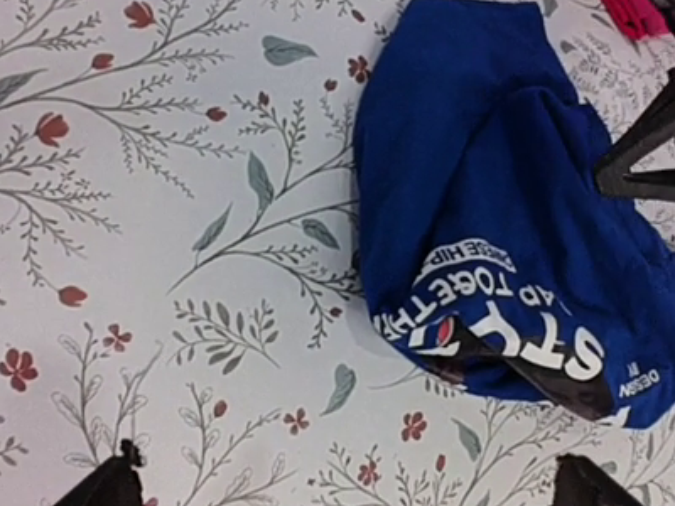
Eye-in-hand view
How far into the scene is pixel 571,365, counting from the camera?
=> 10.7 inches.
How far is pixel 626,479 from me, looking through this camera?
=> 15.0 inches.
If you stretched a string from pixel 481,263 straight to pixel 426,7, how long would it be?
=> 6.8 inches.
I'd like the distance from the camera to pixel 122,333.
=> 9.3 inches.
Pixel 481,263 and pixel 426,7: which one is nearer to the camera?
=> Pixel 481,263.
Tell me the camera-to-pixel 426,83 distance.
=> 11.7 inches.
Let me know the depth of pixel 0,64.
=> 8.7 inches.
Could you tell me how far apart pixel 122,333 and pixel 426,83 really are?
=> 7.8 inches.
